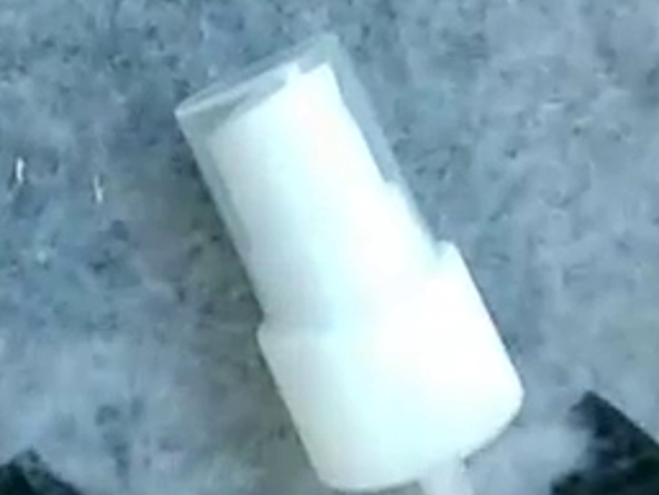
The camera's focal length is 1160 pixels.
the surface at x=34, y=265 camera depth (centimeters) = 13
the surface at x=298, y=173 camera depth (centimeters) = 12
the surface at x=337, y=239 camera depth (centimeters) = 12
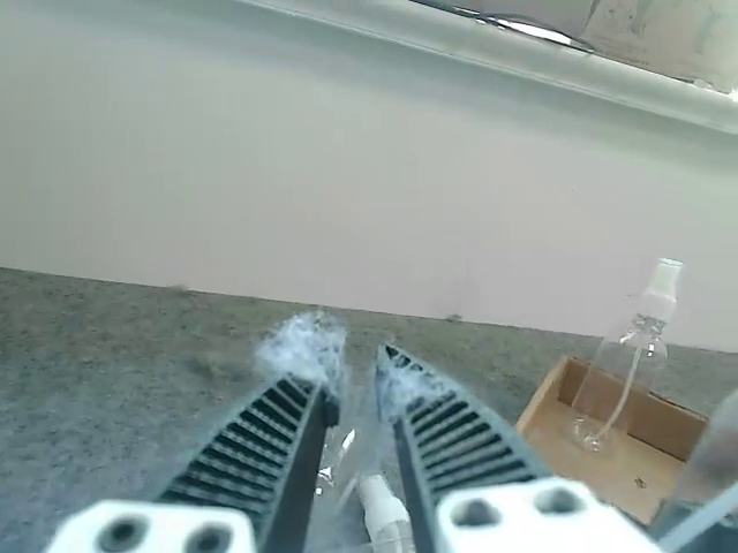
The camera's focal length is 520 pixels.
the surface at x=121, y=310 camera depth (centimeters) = 42
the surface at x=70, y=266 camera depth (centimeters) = 45
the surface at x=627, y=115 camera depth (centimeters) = 48
